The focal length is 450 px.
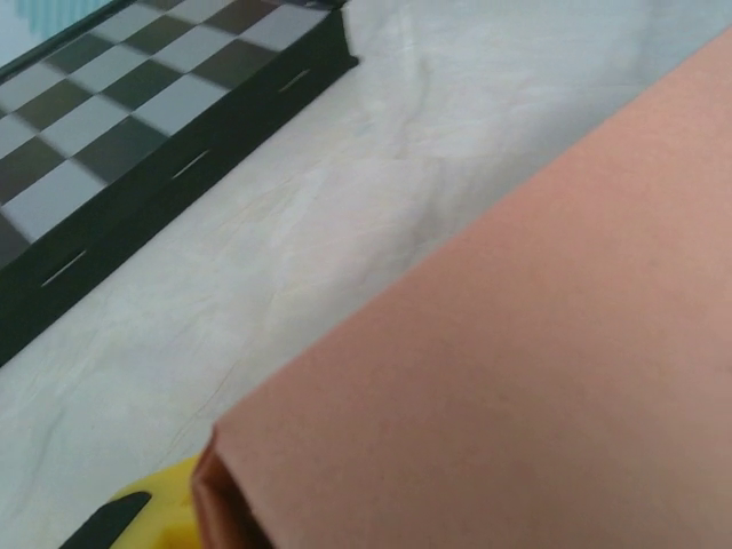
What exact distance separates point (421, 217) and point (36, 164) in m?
0.202

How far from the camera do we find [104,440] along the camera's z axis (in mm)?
183

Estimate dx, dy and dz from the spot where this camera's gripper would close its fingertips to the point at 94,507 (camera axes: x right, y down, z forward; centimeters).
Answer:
(-10.1, 5.2, 7.5)

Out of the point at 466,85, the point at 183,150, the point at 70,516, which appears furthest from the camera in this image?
the point at 466,85

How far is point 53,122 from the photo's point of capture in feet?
0.827

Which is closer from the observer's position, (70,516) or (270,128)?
(70,516)

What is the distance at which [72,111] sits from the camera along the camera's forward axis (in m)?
0.255

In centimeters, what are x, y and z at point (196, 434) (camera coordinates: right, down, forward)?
(-6.5, 6.3, 17.7)

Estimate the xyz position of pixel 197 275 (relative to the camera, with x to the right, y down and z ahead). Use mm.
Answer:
(-81, 0, 223)

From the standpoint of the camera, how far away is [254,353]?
0.192m

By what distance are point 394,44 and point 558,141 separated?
0.143m

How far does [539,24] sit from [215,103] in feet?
0.699

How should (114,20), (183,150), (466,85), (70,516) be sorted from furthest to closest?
(114,20) > (466,85) > (183,150) > (70,516)

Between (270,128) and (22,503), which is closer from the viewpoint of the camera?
(22,503)

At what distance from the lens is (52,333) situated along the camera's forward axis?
219 mm

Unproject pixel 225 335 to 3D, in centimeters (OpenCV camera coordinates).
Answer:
(-6.0, 2.7, 20.0)

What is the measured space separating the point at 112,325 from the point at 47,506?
0.078 metres

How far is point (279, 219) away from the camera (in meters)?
0.234

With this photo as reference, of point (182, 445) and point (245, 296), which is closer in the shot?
point (182, 445)

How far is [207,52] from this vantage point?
0.265 metres

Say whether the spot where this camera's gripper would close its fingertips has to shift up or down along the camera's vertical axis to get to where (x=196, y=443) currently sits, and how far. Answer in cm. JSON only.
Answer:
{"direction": "down", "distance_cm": 3.0}

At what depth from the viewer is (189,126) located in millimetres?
228

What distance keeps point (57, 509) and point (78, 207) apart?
0.417ft

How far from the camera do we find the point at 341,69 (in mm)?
290

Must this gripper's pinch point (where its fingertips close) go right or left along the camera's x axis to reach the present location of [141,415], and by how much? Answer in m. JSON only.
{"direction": "left", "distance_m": 0.092}

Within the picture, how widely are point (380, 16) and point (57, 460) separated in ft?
1.104

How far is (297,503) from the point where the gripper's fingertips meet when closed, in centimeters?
3.6
